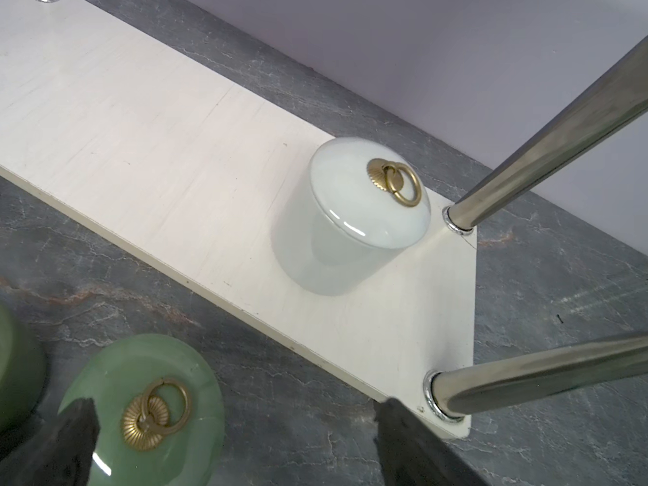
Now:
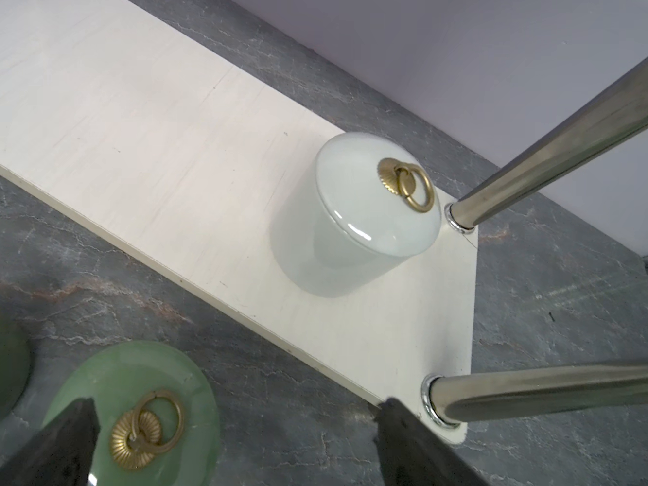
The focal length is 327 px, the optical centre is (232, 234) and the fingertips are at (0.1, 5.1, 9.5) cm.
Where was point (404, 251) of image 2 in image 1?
[396, 243]
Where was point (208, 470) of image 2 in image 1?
[212, 460]
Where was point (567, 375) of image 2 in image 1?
[557, 357]
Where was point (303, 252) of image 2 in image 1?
[303, 252]
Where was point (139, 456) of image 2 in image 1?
[149, 437]
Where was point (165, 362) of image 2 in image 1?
[172, 353]
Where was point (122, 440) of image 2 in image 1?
[132, 422]
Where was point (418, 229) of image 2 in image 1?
[408, 223]
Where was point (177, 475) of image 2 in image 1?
[183, 463]
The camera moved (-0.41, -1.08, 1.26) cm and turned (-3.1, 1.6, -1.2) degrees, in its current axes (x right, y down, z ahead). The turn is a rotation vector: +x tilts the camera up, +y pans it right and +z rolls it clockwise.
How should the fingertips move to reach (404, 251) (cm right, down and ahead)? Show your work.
Same point in image 1: (396, 243)
Lens distortion: small
Without the rotation = (396, 243) rotated by (3.1, -1.6, 1.2) degrees = (385, 229)
Parallax in y = 229 - 251 = -22 px
Pixels from centre = 229 - 234 = -5 px
Depth = (focal length * move down - pixels from centre * move ahead) / parallax = (327 * (-1.08) - (-5) * 1.26) / (-22) = (-353.16 - (-6.3)) / (-22) = -346.86 / (-22) = 15.8 cm
Right of the camera = (x - centre x) * depth / focal length = (404 - 232) * 15.8 / 327 = 8.3 cm
Down from the camera = (y - centre y) * depth / focal length = (251 - 234) * 15.8 / 327 = 0.8 cm
Offset = (right, down, depth) - fingertips = (8.3, 0.8, 15.8) - (0.1, 5.1, 9.5) = (8.2, -4.3, 6.3) cm
Between the fingers? no
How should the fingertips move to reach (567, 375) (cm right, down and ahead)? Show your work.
Same point in image 1: (557, 357)
Lens distortion: small
Without the rotation = (557, 357) rotated by (3.1, -1.6, 1.2) degrees = (531, 341)
Parallax in x = 531 - 567 = -36 px
Pixels from centre = 531 - 232 = 299 px
Depth = (focal length * move right - pixels from centre * move ahead) / parallax = (327 * (-0.41) - 299 * 1.26) / (-36) = (-134.07 - 376.74) / (-36) = -510.81 / (-36) = 14.2 cm
Right of the camera ~ 14.6 cm
Down from the camera ~ 5.8 cm
Offset = (right, down, depth) - fingertips = (14.6, 5.8, 14.2) - (0.1, 5.1, 9.5) = (14.5, 0.7, 4.7) cm
Between the fingers? no
